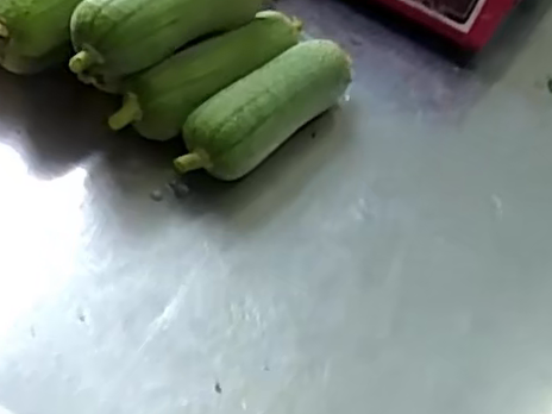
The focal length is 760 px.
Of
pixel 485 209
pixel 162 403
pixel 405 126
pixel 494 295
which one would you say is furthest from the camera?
pixel 405 126

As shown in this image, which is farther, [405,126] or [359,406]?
[405,126]

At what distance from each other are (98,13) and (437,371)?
0.368 meters

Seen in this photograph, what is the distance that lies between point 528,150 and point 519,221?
9.4cm

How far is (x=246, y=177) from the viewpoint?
657 mm

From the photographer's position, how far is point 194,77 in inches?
25.72

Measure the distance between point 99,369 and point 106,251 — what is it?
0.338 feet

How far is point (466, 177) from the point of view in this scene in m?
0.684

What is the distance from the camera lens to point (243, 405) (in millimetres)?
515

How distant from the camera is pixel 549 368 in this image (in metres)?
0.558

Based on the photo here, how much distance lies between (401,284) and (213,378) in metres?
0.165

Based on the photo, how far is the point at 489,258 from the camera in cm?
61.8

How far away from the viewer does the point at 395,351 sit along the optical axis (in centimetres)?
55.4

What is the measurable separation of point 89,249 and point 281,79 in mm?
217

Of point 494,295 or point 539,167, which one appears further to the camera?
point 539,167

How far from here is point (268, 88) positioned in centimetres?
64.2

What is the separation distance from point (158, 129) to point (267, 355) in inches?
8.77

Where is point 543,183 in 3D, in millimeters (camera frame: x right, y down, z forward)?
(230, -18, 694)

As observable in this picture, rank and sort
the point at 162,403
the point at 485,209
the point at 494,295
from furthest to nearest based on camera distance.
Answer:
1. the point at 485,209
2. the point at 494,295
3. the point at 162,403

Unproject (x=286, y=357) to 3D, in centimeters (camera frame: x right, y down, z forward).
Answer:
(0.6, 10.9, 54.3)

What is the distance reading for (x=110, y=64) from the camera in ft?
1.992

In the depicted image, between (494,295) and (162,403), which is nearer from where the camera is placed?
(162,403)

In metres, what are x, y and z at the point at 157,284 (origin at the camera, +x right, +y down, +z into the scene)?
(-0.091, 0.060, 0.568)
